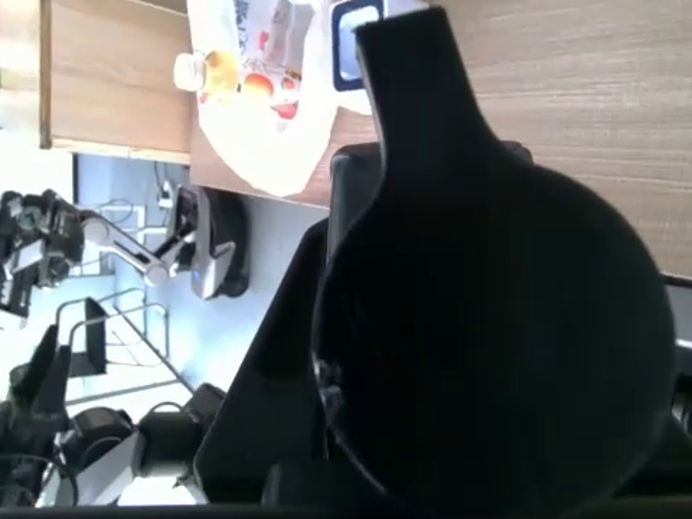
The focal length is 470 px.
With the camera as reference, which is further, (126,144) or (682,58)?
(126,144)

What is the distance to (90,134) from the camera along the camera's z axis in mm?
917

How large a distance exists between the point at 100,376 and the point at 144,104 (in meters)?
2.617

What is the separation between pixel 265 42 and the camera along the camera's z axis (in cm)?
67.6

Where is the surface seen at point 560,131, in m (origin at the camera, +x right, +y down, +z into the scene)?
(0.179, -0.107, 0.384)

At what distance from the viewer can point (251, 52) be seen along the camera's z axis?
652mm

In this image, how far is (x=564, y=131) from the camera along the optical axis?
381 millimetres

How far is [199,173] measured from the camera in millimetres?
977

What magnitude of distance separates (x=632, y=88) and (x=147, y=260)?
209.3 cm

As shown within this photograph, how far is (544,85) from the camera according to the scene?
395 mm

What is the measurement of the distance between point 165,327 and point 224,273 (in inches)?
49.90

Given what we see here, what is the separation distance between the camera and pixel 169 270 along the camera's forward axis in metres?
2.228

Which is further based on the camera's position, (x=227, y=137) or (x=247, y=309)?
(x=247, y=309)

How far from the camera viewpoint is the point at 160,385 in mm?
2952

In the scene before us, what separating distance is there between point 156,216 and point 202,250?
101.6 cm

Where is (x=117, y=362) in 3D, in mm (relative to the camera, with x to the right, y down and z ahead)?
(-1496, 678, 3170)

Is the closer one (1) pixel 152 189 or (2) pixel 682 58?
(2) pixel 682 58

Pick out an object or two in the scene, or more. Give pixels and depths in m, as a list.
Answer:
- bag (257,72): 0.574 m
